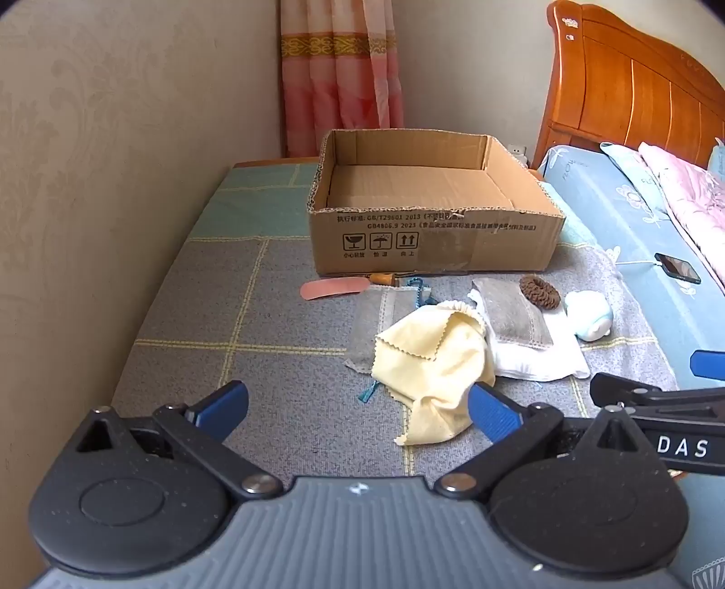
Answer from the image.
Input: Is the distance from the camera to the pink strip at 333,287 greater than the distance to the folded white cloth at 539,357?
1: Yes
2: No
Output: 1
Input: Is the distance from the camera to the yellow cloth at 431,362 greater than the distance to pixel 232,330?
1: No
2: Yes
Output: 1
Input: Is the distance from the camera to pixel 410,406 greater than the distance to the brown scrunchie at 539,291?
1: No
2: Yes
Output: 1
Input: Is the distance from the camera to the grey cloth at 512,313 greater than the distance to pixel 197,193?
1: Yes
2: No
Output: 2
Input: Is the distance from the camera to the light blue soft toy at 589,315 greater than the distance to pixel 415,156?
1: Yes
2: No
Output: 2
